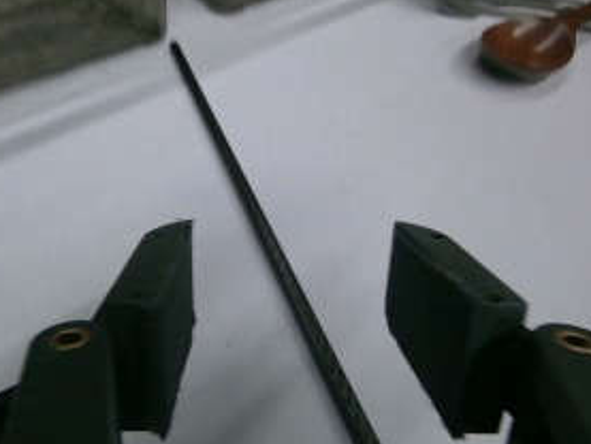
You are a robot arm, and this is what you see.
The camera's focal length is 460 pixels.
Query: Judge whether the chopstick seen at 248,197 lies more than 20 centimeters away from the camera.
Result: no
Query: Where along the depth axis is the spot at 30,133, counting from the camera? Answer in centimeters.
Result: Somewhere near 16.9 centimeters.
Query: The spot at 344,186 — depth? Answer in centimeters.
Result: 18.5 centimeters from the camera.
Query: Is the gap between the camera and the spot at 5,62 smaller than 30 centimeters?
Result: yes
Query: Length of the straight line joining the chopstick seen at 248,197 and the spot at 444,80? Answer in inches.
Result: Roughly 5.1 inches.
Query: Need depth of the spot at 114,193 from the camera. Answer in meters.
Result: The spot at 114,193 sits about 0.161 meters away.
